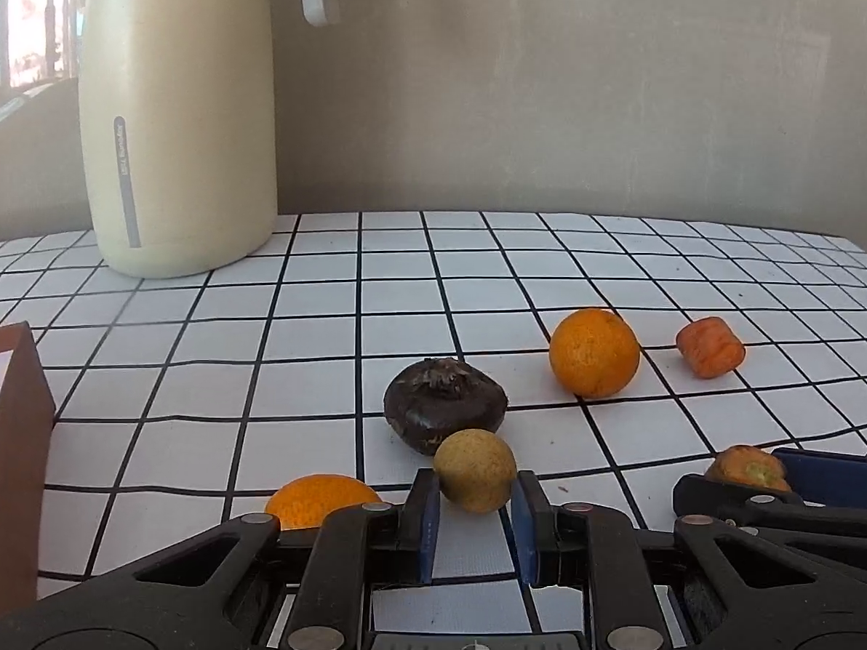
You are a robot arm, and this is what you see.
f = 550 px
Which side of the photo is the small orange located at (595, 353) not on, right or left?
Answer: Left.
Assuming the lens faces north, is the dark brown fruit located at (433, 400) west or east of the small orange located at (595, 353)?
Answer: West.
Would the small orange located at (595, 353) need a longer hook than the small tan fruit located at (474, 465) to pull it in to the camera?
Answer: Yes.
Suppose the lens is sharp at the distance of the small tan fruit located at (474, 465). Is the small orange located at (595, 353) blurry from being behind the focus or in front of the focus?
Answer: Behind the focus.
